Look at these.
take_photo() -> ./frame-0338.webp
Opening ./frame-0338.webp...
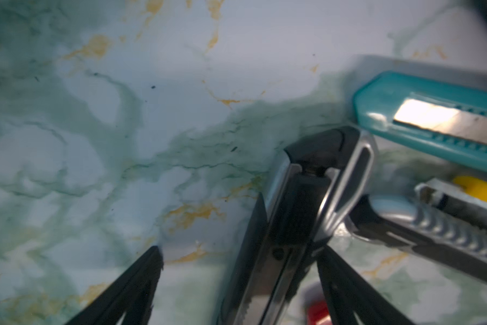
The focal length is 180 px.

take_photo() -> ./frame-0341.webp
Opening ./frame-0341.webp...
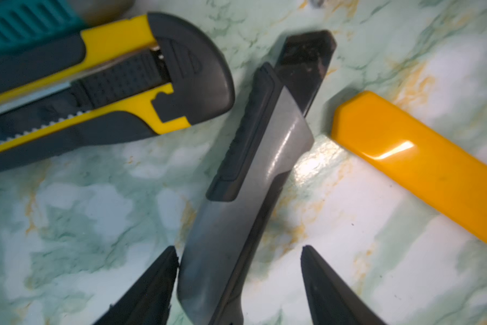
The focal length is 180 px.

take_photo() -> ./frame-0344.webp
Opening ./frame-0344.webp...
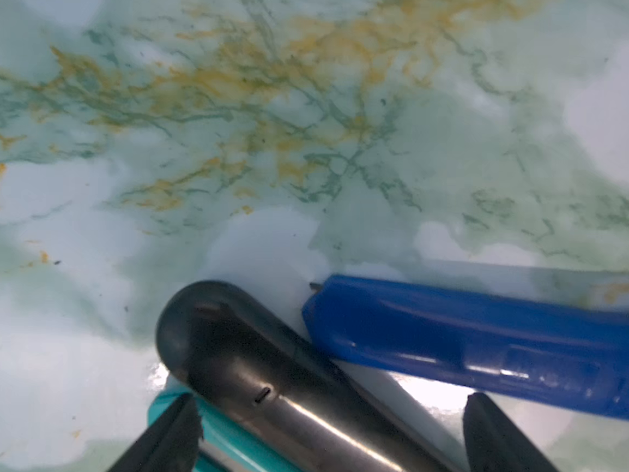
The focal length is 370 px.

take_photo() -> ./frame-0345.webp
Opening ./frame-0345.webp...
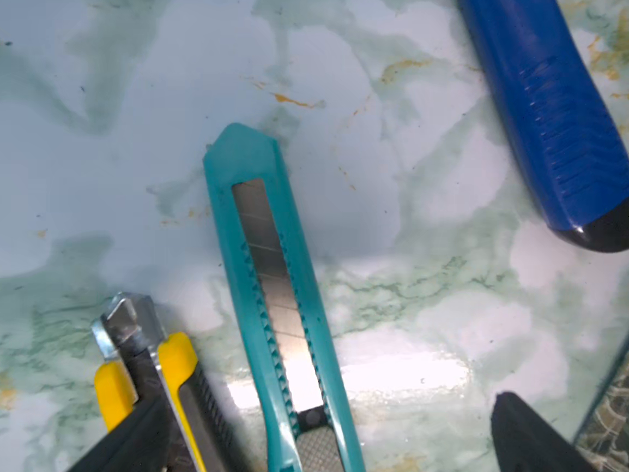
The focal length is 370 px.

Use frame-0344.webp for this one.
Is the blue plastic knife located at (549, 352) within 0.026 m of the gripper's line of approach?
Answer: No.
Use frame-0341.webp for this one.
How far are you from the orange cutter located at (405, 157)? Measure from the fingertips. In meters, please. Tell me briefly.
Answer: 0.090 m in a straight line.
